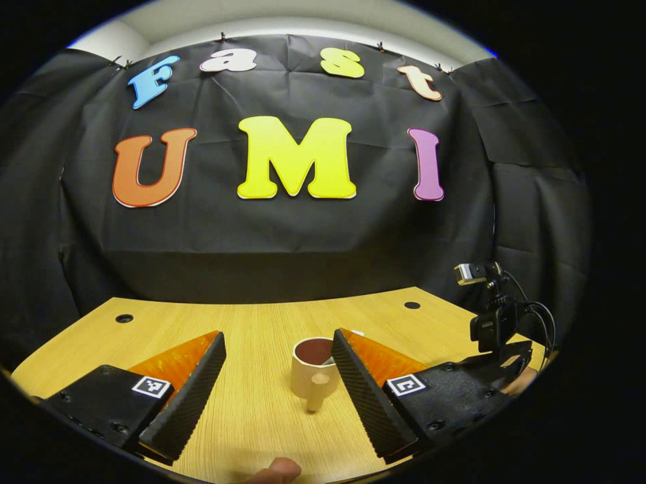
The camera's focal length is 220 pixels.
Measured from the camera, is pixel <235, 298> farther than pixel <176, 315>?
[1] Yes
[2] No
[1] Yes
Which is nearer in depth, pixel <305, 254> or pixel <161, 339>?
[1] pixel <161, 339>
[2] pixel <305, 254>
[1] pixel <161, 339>
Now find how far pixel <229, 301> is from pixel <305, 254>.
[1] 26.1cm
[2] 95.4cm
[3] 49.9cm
[1] 26.1cm
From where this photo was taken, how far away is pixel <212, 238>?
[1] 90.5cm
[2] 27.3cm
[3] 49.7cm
[3] 49.7cm
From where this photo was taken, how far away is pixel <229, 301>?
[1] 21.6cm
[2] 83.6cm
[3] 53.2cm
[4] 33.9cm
[3] 53.2cm
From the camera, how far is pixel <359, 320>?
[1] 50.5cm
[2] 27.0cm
[1] 50.5cm
